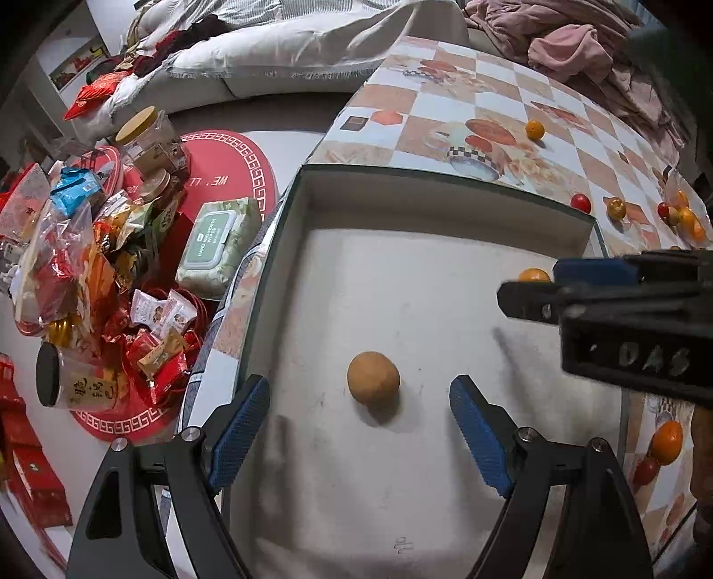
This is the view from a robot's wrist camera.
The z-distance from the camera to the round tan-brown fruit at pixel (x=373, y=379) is 4.5 inches.
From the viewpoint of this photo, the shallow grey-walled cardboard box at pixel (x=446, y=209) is 6.5 inches away.
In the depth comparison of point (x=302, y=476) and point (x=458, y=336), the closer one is point (x=302, y=476).
